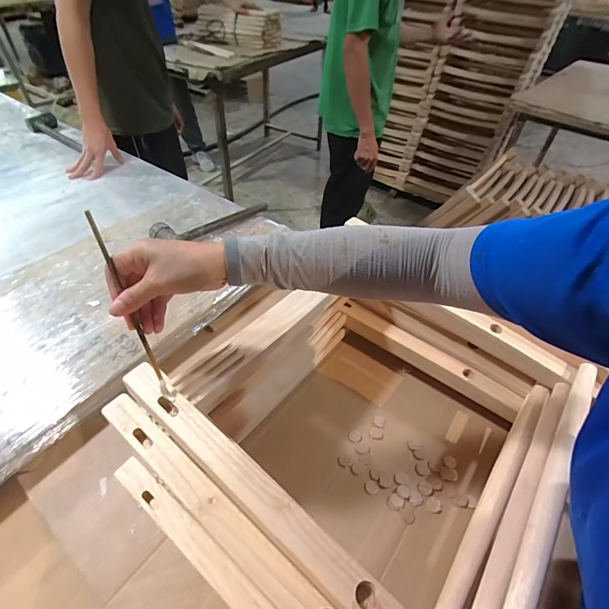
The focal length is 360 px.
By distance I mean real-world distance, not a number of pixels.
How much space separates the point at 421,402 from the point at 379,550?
0.833 feet

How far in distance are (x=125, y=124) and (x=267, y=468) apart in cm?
119.1

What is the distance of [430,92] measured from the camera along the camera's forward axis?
2219 mm

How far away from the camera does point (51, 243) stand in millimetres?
812

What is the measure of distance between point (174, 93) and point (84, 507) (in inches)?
96.26

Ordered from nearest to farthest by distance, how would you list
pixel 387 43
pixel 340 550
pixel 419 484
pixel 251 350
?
1. pixel 340 550
2. pixel 251 350
3. pixel 419 484
4. pixel 387 43

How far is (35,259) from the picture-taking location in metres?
0.761

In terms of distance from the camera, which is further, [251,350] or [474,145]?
[474,145]

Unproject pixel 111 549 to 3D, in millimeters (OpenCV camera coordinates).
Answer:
(-250, 318, 462)

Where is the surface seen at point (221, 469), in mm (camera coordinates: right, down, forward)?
(-78, 154, 332)

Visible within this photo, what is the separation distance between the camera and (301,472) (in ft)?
1.753

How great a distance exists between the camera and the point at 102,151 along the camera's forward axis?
103.9cm

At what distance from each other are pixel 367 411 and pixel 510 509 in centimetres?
25.6

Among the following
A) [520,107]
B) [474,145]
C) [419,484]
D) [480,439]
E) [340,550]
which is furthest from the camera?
[474,145]

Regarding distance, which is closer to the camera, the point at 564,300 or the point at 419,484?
the point at 564,300

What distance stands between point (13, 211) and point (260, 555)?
40.10 inches

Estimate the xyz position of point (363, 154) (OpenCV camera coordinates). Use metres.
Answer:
(0.214, -0.545, 1.295)

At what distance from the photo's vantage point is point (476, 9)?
2.067 meters

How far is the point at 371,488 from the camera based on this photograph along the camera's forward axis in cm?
52.3

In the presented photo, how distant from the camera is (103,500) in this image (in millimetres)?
500

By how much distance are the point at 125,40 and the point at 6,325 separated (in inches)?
37.37

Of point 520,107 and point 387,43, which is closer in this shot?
point 387,43

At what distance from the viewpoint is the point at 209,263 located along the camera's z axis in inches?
12.68
